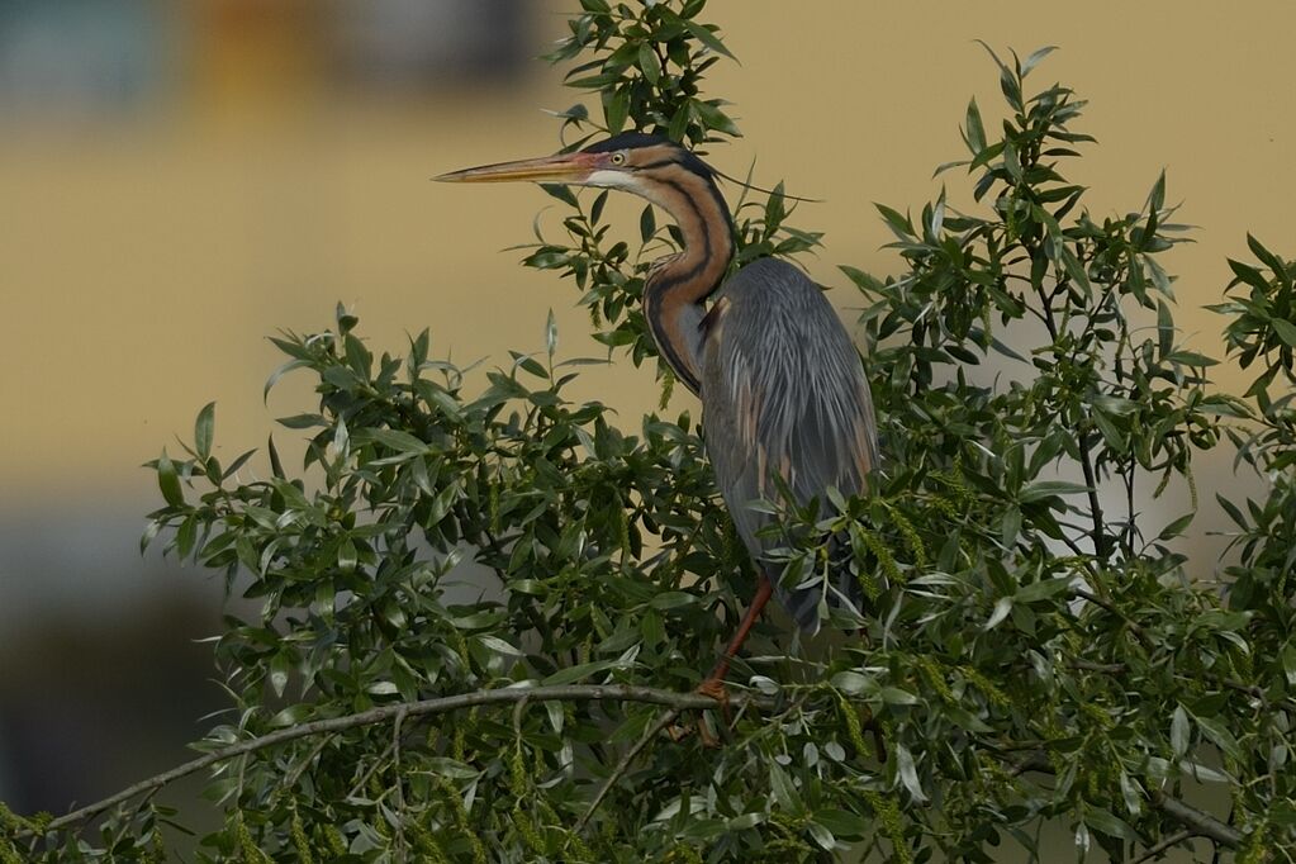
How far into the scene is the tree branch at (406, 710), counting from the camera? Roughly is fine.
About 2.1 meters.
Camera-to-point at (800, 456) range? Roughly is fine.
About 2.6 meters.
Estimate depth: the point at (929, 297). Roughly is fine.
About 2.5 meters.
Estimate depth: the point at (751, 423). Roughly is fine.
About 2.6 meters.
